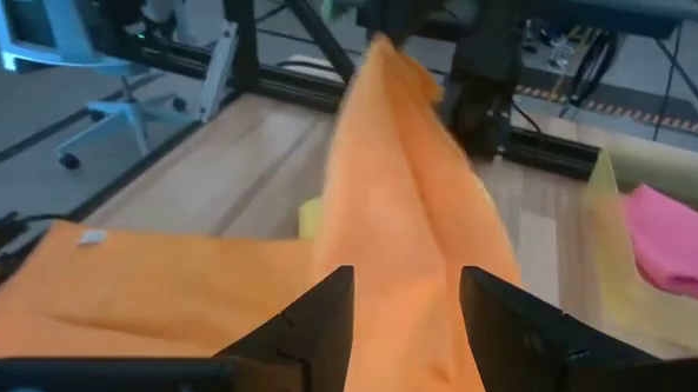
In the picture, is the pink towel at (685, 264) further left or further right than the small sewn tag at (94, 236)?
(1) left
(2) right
2

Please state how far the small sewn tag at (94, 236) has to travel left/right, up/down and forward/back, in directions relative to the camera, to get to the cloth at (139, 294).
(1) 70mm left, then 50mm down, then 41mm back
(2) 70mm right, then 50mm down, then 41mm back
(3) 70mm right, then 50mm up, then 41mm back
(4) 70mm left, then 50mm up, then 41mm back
2

